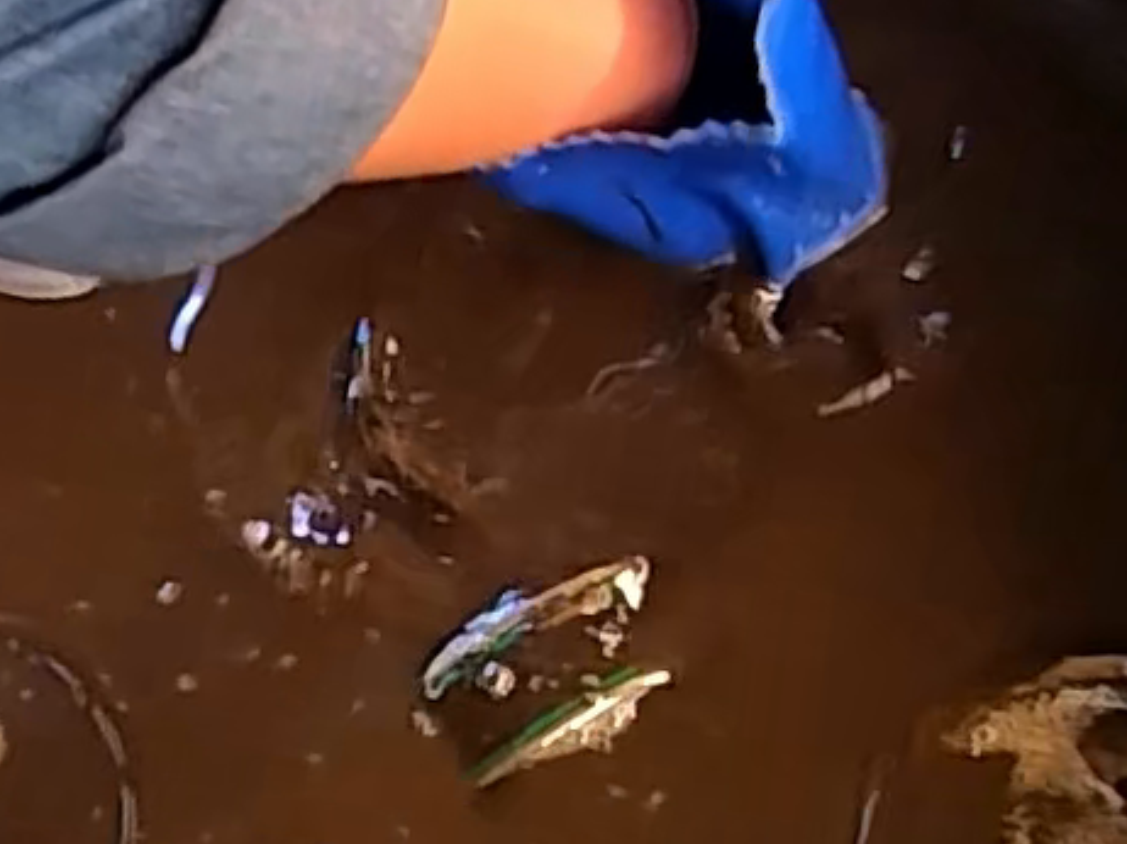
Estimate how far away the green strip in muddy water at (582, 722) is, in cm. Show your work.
Opposite edges: (485, 790), (665, 668)
Real size ≈ 5.7 cm
Size in pixels = √((665 − 485)² + (790 − 668)²) = 217 px
Focal length ≈ 1470 px
Depth = focal length × real size ÷ size in pixels = 1470 × 5.7 ÷ 217 = 38.6 cm
